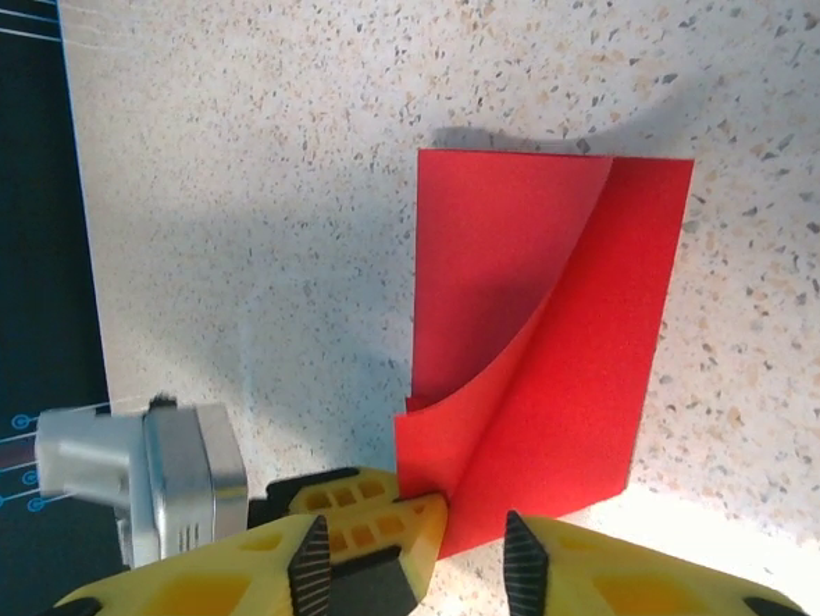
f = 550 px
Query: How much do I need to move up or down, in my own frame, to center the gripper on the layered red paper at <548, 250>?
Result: Seen from the wrist camera, the layered red paper sits off the gripper axis vertically, at 0.8 in up.
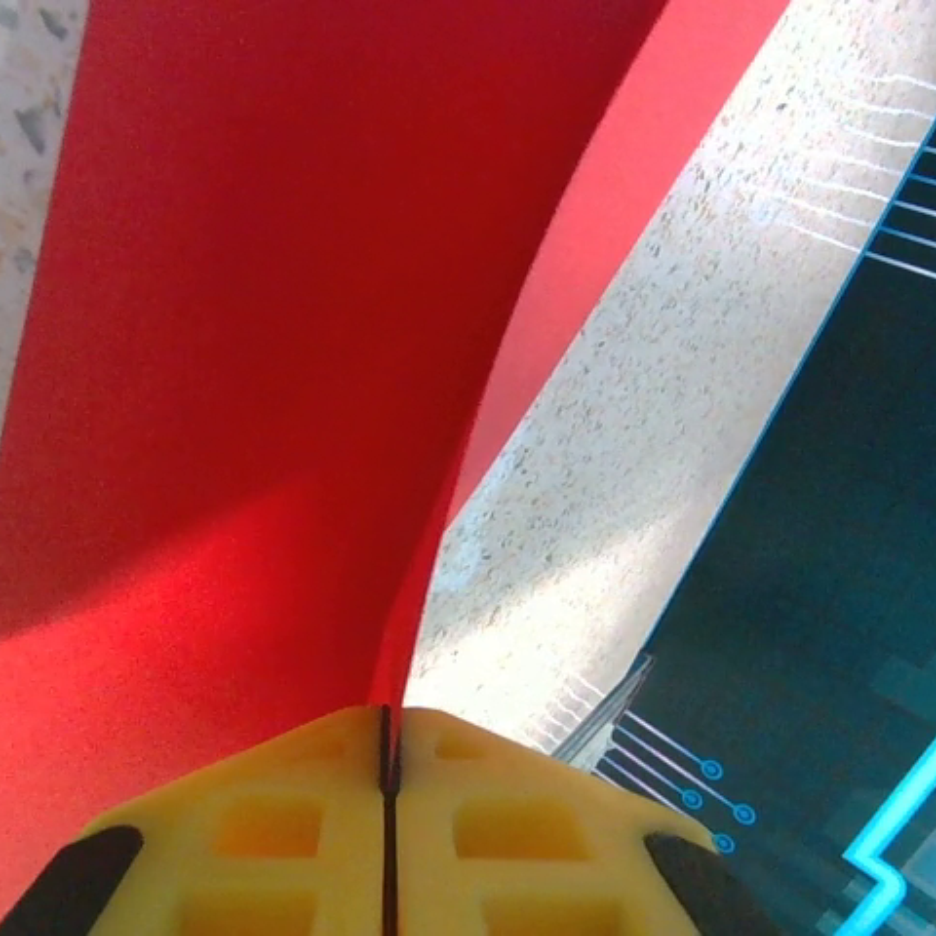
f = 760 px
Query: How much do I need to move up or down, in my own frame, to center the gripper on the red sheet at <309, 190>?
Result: Seen from the wrist camera, the red sheet at <309, 190> sits off the gripper axis vertically, at 2.4 in up.
